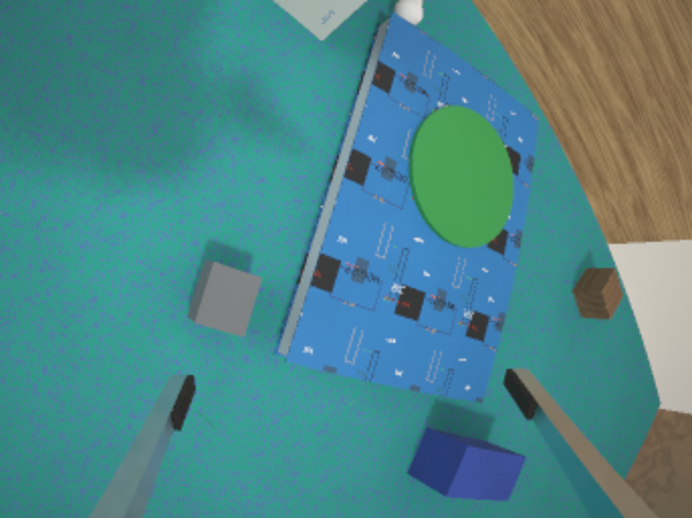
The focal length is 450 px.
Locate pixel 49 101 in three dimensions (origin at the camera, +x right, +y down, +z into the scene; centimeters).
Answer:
(-14.1, -7.3, 17.1)

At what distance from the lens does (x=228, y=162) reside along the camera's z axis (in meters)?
0.22

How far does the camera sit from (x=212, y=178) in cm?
21.3

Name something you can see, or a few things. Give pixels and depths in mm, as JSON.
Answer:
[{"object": "book", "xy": [386, 252], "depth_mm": 242}, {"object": "block", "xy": [224, 299], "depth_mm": 196}, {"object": "bulb", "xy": [412, 5], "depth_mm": 253}, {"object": "coaster", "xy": [460, 176], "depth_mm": 264}, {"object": "cube", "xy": [598, 293], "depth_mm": 339}]

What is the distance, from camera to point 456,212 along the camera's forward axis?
0.26 metres

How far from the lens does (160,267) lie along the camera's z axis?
20.1 centimetres

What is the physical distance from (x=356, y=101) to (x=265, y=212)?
88 millimetres

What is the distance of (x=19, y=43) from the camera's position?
160 mm

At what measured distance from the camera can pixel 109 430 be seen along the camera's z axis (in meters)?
0.19

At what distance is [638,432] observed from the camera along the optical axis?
1.511ft

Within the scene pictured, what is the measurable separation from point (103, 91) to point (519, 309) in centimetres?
31.1

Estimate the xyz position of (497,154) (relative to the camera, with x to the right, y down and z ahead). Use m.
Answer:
(0.102, -0.068, 0.282)

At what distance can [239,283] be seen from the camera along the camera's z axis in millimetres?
199
